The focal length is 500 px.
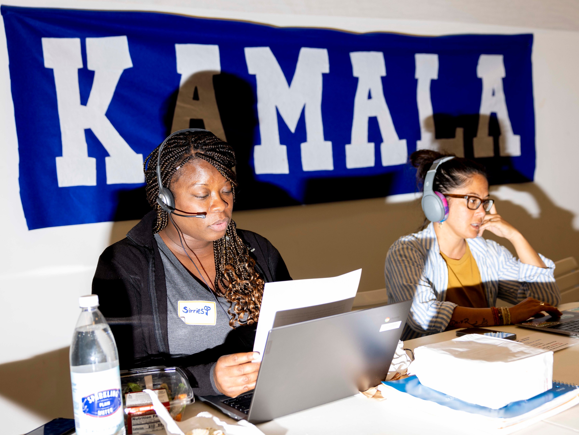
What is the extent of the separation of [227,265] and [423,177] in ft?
3.43

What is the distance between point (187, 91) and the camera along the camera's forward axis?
2398 mm

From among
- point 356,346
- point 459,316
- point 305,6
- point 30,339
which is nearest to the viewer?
point 356,346

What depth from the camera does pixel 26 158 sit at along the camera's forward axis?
210 cm

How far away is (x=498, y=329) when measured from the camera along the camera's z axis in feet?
5.48

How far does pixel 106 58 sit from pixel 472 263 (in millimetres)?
1847

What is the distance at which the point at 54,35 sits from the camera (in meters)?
2.13

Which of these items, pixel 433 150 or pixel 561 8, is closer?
pixel 433 150

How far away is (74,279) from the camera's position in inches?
88.2

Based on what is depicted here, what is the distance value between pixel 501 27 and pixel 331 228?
186cm

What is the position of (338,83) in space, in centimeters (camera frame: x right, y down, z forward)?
(27, -74, 276)

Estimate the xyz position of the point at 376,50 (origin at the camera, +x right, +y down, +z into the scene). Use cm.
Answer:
(50, -95, 285)

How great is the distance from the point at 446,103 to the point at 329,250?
1192 millimetres

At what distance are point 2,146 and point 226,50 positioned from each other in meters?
1.09

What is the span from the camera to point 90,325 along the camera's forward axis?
930 millimetres

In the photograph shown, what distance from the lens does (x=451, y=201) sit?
2077 mm

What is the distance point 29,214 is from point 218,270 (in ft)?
3.21

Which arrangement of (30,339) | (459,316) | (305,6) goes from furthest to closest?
(305,6), (30,339), (459,316)

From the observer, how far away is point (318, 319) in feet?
3.10

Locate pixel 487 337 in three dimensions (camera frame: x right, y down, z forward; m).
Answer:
(0.46, 0.28, 1.17)

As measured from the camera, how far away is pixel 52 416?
7.18ft

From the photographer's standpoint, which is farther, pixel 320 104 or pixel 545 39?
pixel 545 39

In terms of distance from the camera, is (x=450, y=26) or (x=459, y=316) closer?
(x=459, y=316)
